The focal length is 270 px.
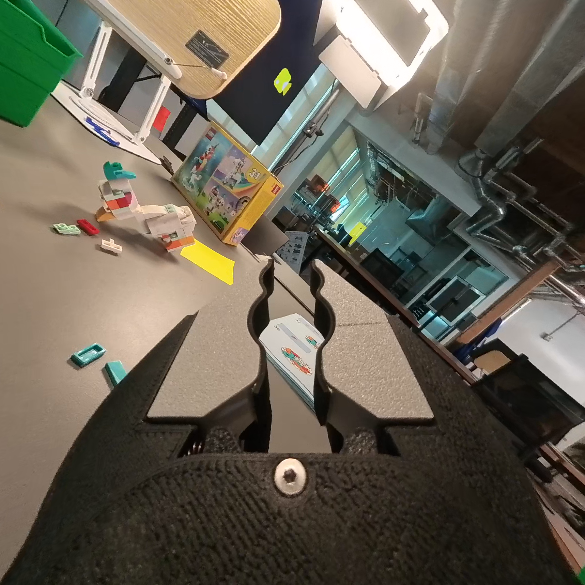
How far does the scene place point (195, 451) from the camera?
2.48 inches

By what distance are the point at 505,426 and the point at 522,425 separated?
0.083 meters

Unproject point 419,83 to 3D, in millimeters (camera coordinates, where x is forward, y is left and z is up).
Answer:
(3878, -1818, 3008)

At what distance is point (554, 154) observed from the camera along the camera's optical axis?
3.164m

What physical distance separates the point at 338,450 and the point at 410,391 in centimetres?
20.6

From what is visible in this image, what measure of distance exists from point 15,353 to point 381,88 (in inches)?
36.18

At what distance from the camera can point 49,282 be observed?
17.6cm

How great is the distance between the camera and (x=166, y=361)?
0.258ft

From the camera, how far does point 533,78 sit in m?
2.300

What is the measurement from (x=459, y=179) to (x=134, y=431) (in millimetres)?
5597

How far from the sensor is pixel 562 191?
3662 millimetres

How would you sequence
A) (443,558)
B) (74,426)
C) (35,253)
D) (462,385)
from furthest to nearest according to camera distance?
1. (35,253)
2. (74,426)
3. (462,385)
4. (443,558)

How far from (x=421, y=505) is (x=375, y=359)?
0.036m

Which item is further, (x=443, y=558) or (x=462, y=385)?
(x=462, y=385)

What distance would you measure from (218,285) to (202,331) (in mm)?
262

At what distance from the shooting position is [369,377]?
7.4 cm

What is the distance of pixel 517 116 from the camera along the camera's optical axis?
2.750 metres

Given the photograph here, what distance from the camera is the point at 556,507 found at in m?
3.895

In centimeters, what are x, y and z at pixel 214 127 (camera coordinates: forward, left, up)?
(50.3, 14.5, 30.7)

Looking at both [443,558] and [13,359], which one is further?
[13,359]

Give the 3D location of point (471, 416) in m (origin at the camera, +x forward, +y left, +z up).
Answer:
(0.064, -0.041, -0.029)

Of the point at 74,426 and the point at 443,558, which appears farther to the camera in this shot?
the point at 74,426

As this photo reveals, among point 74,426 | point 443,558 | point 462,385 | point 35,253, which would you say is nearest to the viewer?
point 443,558
